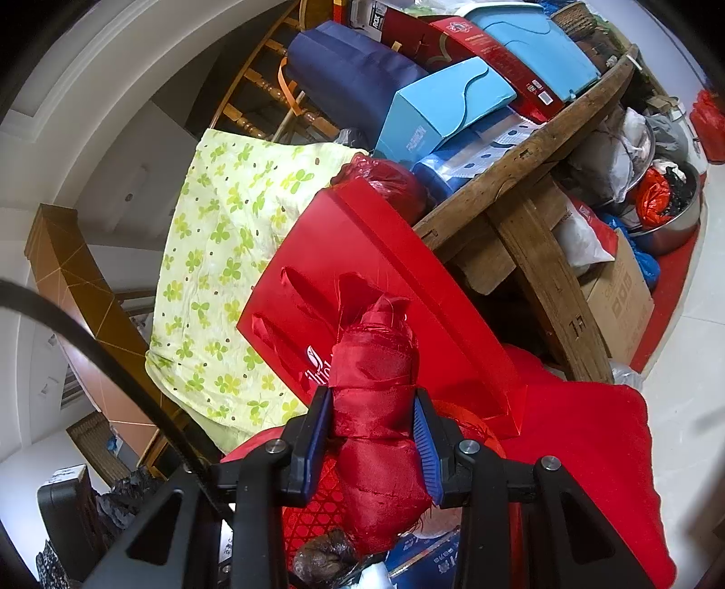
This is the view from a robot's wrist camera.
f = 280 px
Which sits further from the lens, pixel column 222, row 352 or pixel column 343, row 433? Pixel column 222, row 352, it's more distant.
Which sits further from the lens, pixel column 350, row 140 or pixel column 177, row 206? Pixel column 177, row 206, it's more distant.
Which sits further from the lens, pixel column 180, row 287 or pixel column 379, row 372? Pixel column 180, row 287, it's more distant.
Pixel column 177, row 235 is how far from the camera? 1112 millimeters from the camera.
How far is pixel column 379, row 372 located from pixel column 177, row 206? approx 1510 millimeters
